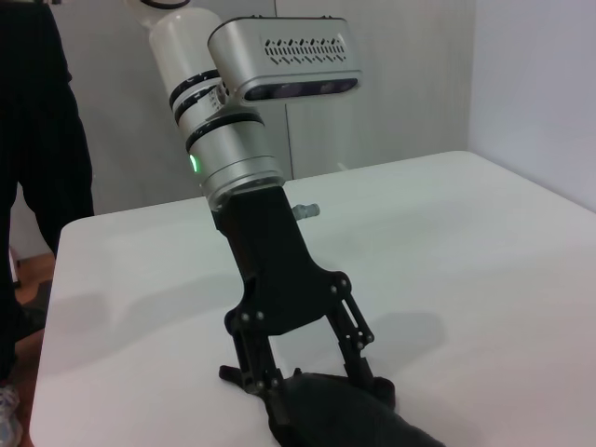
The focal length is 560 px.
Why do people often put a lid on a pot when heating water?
A lid keeps heat in, so the water boils faster.
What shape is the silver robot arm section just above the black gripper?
Cylindrical
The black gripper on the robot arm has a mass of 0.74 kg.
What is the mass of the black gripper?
0.74 kg
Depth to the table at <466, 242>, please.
0.606 m.
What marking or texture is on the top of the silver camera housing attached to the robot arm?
It has rows of small slots that look like vents.
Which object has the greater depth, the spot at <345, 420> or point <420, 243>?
Point <420, 243>.
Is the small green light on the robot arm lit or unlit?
Lit
